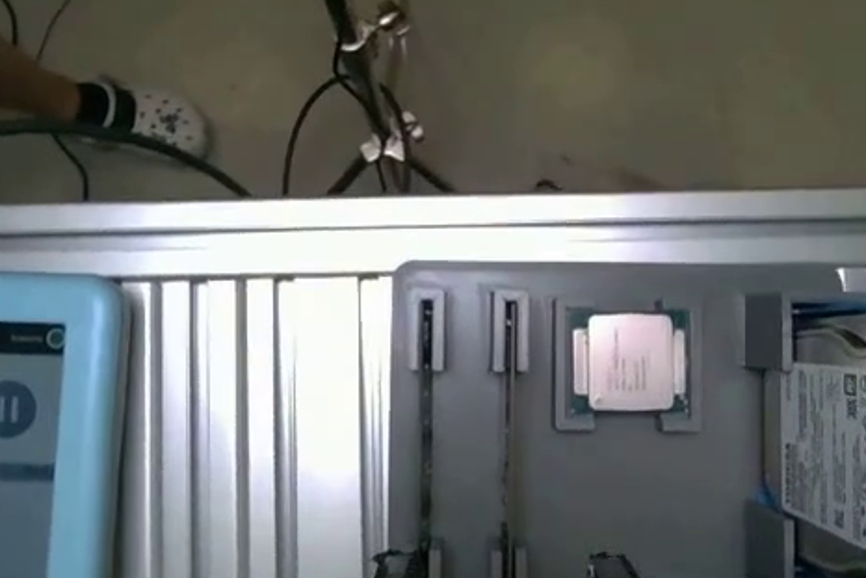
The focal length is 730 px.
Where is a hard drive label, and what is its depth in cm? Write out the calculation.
Location: (833, 404)
Endpoints: (833, 366), (837, 535)
Size in the image = √((837 - 833)² + (535 - 366)²) = 169 px
Real size ≈ 6.1 cm
Distance = focal length × real size / size in the image = 730 × 6.1 / 169 = 26.3 cm
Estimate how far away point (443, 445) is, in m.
0.33
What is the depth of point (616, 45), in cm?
122.4
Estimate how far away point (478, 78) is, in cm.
121.6
